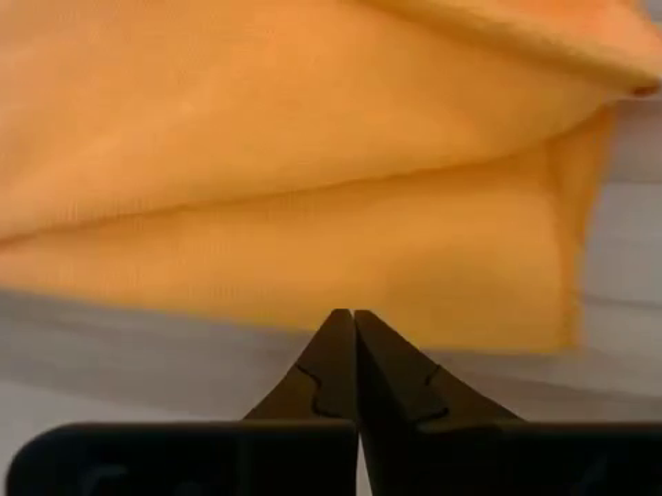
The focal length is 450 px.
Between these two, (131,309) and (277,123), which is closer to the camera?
(277,123)

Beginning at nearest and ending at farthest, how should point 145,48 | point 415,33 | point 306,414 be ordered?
1. point 306,414
2. point 415,33
3. point 145,48

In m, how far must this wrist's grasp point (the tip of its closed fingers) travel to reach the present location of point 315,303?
0.03

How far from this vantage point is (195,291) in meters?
0.15

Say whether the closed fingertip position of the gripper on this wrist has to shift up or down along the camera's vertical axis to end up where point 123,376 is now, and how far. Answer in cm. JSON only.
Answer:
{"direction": "down", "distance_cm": 3.0}

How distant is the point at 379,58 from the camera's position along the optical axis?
135mm

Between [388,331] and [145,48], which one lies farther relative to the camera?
[145,48]

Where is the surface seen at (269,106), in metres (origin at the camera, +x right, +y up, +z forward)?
(-0.020, 0.045, 0.140)

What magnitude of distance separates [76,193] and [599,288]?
0.573ft

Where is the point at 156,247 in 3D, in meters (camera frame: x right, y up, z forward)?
(-0.060, 0.000, 0.150)

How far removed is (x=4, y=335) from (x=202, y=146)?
12.0 cm

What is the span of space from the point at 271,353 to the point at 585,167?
120mm

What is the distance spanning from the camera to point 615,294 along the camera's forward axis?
0.458 ft

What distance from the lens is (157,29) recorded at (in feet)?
0.51

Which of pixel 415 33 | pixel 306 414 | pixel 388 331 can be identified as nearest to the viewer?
pixel 306 414

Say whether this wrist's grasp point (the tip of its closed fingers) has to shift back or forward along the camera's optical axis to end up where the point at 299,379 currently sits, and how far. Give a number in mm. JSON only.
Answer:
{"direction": "back", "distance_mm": 40}

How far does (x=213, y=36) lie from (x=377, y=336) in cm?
11.8

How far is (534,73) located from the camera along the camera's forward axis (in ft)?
0.41

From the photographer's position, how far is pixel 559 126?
129mm

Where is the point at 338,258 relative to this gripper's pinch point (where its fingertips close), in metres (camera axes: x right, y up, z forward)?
(-0.004, 0.016, 0.031)

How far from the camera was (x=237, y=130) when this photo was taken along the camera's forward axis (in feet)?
0.46

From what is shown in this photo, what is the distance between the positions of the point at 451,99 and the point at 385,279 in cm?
5.6

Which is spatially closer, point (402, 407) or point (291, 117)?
point (402, 407)

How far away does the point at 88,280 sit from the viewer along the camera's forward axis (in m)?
0.15

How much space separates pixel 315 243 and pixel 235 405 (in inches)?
2.63

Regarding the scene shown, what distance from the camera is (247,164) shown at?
0.457 feet

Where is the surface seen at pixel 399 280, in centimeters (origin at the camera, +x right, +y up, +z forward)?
(2.1, -1.0, 13.7)
